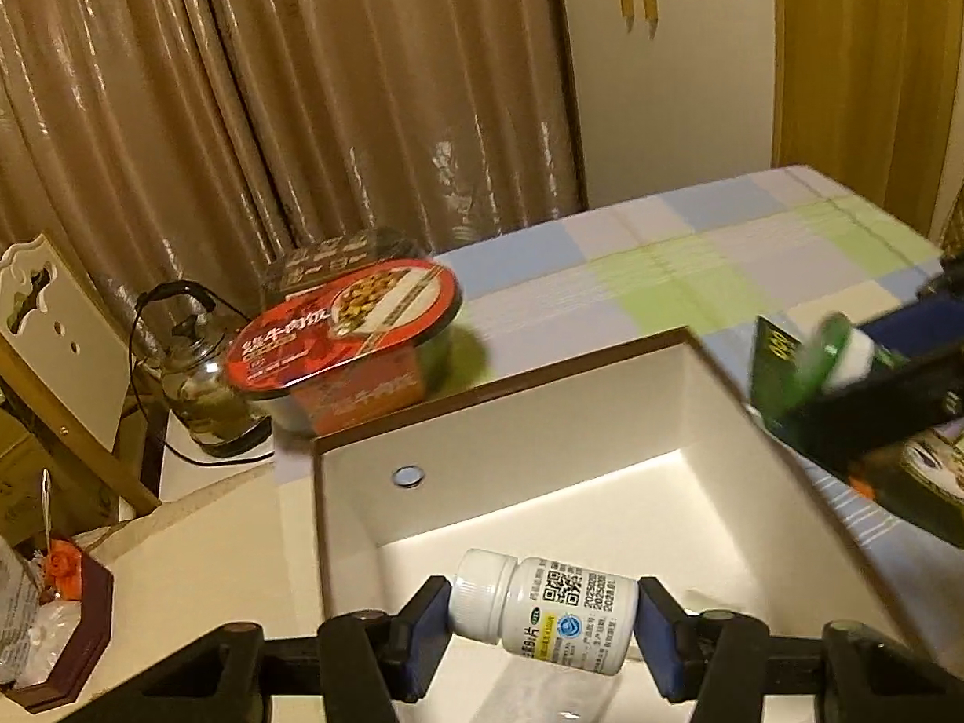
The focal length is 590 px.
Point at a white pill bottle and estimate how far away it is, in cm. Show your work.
Position in the image: (559, 613)
Endpoints: (452, 590), (632, 629)
Span in the image = √((632 − 452)² + (629 − 590)²) = 184 px
Physical span ≈ 4.5 cm
Depth = focal length × physical span / span in the image = 590 × 4.5 / 184 = 14.4 cm
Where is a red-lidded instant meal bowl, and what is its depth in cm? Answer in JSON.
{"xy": [350, 351], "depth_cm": 41.9}
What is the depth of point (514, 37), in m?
1.21
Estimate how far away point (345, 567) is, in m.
0.31
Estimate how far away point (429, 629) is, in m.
0.12
